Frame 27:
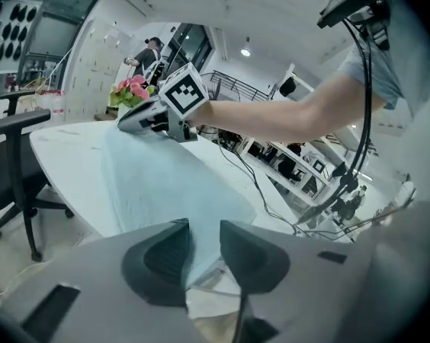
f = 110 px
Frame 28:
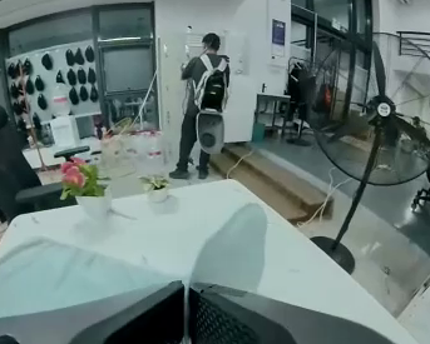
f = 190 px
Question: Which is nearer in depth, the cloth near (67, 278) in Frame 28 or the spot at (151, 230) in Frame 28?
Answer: The cloth near (67, 278) in Frame 28 is nearer the lens.

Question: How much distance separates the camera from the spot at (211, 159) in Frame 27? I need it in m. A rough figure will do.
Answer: About 0.4 m from the camera.

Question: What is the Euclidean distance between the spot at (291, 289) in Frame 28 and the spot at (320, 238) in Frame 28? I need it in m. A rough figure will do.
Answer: approx 1.4 m

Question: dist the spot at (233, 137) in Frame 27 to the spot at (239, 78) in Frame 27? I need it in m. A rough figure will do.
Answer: Roughly 5.4 m in a straight line.

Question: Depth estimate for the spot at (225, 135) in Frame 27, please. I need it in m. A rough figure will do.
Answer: Close to 2.9 m.

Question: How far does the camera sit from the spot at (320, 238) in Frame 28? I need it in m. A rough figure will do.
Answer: 1.4 m.

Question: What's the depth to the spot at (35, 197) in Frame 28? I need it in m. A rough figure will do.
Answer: It's 0.5 m away.

